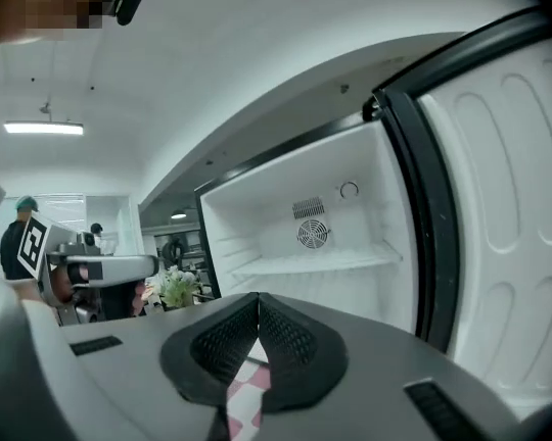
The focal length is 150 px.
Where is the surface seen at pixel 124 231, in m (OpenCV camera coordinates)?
(-3.161, 0.227, 2.368)

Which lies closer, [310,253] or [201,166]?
[310,253]

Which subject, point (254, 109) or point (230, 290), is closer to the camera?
point (230, 290)

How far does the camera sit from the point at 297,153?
0.754ft

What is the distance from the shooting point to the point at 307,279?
462 mm

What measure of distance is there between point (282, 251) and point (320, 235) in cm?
13.1

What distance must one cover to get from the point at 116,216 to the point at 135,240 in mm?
909

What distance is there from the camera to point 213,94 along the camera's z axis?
1315mm

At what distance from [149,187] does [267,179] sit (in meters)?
2.94

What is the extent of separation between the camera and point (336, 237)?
0.41 metres

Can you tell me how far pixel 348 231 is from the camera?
39.6 centimetres

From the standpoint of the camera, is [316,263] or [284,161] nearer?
[284,161]

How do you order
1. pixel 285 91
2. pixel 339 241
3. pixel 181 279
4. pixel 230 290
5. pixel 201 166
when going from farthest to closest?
pixel 201 166 → pixel 285 91 → pixel 181 279 → pixel 339 241 → pixel 230 290

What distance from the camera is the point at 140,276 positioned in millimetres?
131

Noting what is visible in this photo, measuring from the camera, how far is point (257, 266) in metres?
0.37

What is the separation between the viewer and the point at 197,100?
1443 mm

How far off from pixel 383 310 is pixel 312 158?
428 millimetres

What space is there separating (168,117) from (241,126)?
1538 mm

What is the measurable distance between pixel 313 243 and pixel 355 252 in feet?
0.43

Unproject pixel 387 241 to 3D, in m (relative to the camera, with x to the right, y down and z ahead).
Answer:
(0.228, 0.042, 0.281)

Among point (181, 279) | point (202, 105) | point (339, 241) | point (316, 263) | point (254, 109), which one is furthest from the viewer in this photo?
point (202, 105)

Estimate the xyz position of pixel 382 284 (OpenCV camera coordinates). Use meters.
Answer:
(0.284, 0.166, 0.354)

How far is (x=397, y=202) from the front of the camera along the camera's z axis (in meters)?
0.18
